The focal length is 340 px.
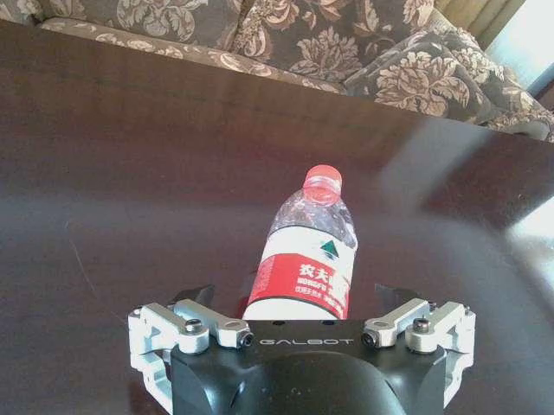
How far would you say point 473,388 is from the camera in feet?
0.889

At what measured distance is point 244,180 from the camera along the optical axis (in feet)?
1.049

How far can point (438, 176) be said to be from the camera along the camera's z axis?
44.2cm

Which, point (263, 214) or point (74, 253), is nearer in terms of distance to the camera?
point (74, 253)

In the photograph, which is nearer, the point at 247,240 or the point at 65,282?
the point at 65,282

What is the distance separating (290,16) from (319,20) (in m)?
0.113

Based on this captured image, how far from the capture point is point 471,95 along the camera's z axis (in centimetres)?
106.4

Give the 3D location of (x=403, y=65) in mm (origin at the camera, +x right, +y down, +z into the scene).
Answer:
(421, -492, 1138)

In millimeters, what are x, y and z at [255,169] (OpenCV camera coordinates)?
(-22, -42, 334)

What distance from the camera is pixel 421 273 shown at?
1.069 ft

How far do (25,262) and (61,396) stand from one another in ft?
0.282

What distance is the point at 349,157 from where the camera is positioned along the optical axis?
39.9 centimetres

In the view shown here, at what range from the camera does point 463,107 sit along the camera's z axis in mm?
1068

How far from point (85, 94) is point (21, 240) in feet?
0.523

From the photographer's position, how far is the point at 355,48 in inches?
52.99

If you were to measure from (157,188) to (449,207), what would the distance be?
33.2 centimetres

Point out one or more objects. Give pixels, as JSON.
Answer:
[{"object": "bottle", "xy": [307, 251]}]

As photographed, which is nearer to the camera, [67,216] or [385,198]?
[67,216]
